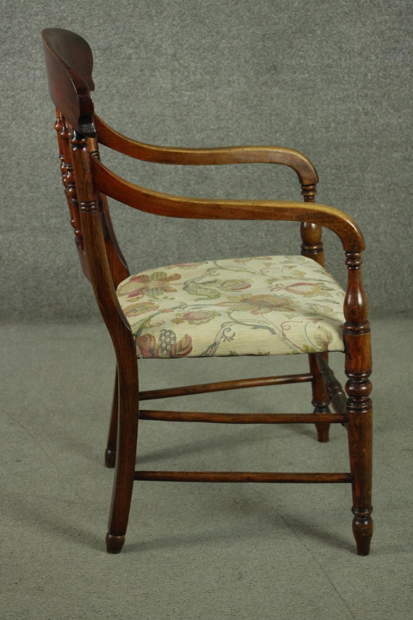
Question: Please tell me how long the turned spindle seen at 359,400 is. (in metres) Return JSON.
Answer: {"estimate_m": 0.56}

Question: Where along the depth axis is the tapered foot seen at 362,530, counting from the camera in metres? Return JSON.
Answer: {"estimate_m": 2.15}

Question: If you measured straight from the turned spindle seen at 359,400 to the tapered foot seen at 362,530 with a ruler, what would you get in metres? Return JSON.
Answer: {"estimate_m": 0.26}

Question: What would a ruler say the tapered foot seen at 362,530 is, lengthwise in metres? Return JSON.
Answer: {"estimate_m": 0.08}

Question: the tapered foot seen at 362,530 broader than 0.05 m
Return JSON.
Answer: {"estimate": false}

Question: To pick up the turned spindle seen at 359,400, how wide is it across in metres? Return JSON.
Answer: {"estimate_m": 0.04}

